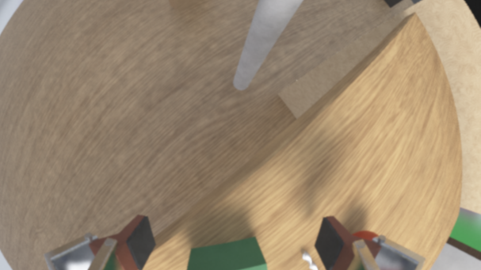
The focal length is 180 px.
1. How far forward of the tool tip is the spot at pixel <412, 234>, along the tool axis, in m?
0.028 m
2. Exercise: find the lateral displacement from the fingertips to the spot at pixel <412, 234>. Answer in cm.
24.6 cm right
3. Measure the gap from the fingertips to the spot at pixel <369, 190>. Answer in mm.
115 mm
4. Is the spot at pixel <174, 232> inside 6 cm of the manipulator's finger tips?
Yes
